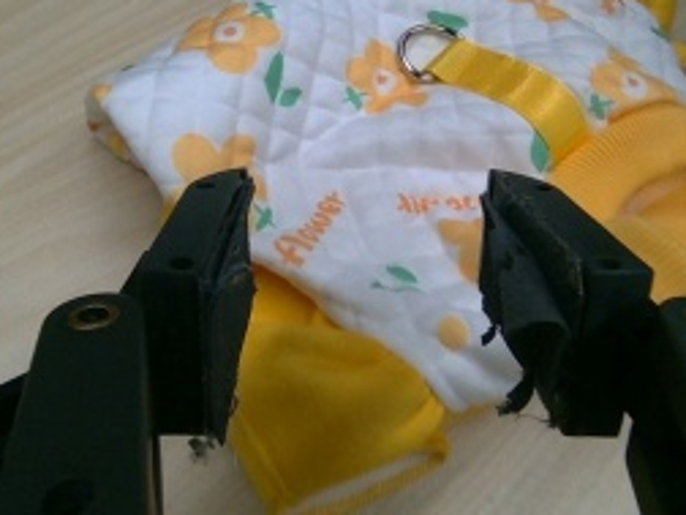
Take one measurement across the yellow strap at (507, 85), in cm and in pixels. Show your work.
Real size ≈ 5.1 cm
Edge pixels: (450, 44), (585, 141)
Size in the image = √((585 − 450)² + (141 − 44)²) = 166 px
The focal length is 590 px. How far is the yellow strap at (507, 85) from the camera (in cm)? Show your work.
Depth = focal length × real size / size in the image = 590 × 5.1 / 166 = 18.1 cm
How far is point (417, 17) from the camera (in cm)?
19.8
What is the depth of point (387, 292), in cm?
13.4
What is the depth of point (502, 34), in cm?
19.3
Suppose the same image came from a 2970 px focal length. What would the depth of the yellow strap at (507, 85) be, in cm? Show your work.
Depth = focal length × real size / size in the image = 2970 × 5.1 / 166 = 91.2 cm
